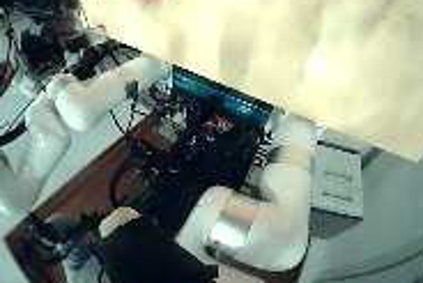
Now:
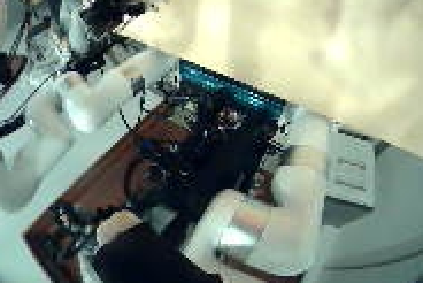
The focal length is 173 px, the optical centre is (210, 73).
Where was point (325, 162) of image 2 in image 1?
[310, 160]
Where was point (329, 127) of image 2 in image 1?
[314, 131]
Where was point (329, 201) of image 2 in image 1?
[318, 212]
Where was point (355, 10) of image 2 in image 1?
[334, 22]
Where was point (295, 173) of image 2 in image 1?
[281, 170]
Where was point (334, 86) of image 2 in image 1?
[317, 91]
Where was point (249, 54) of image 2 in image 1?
[239, 61]
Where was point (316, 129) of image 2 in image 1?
[300, 129]
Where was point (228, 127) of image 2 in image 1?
[216, 134]
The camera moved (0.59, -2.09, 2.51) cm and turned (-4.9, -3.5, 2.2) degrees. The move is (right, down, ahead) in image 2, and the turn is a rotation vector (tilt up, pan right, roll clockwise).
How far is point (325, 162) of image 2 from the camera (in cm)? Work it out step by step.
In image 1: (310, 160)
Lens distortion: too large to triangulate
Depth by eye ≈ 24.0 cm
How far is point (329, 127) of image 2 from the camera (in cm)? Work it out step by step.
In image 1: (314, 131)
Lens distortion: too large to triangulate
Depth by eye ≈ 29.5 cm
